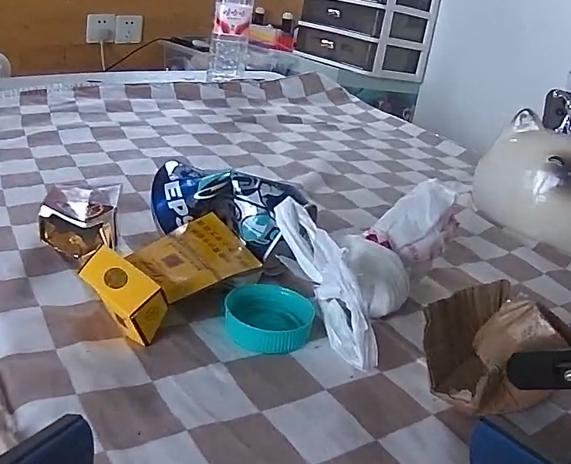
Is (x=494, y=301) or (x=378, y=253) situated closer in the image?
(x=494, y=301)

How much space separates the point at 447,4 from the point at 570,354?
56.52 inches

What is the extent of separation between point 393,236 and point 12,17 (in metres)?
1.403

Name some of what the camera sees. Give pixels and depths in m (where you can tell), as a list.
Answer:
- crushed blue can (200, 194): 0.351 m
- checkered table (169, 418): 0.241 m
- gold wrapper (80, 225): 0.359 m
- teal lid (269, 318): 0.323 m
- water bottle (232, 32)
- flattened yellow box (161, 276): 0.307 m

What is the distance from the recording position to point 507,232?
1.722ft

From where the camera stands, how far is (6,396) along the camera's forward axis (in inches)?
9.20

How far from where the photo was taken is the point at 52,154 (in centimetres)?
54.9

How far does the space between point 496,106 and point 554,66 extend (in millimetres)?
199

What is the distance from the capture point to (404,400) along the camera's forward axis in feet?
0.907

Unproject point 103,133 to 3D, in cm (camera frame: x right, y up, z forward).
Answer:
(-20.7, 11.5, 63.0)

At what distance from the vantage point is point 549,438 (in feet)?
0.848

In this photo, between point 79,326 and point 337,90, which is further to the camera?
point 337,90

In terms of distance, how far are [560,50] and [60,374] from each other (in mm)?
1304

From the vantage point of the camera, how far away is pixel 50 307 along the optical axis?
1.000 ft

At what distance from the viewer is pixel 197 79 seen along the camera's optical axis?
0.880 meters

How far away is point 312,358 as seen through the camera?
299 millimetres

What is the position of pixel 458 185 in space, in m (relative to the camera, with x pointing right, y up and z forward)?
(0.197, 0.055, 0.636)

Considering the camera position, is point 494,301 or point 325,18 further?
point 325,18
